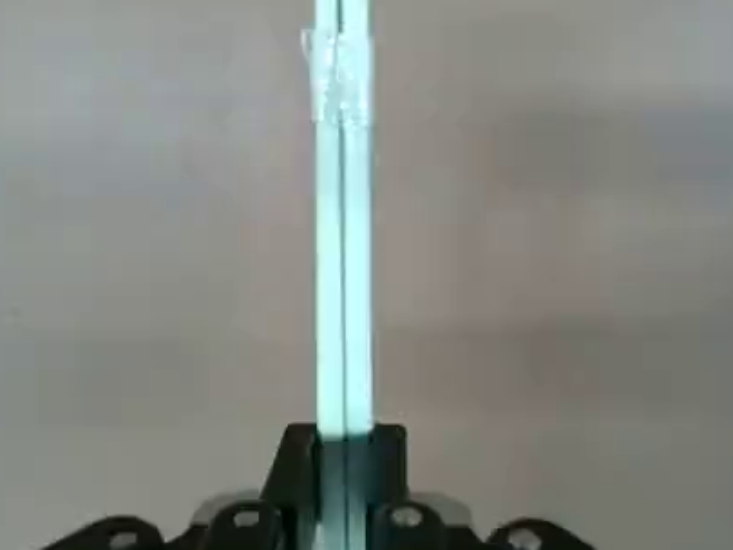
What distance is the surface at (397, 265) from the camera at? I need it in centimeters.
26.8 cm
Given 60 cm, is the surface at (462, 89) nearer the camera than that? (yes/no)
Yes
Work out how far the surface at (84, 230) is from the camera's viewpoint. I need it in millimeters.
274 mm
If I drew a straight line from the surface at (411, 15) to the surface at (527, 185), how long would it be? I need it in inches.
3.0 in
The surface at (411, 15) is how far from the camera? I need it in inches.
9.8 in
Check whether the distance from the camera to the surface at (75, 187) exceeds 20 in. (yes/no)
No
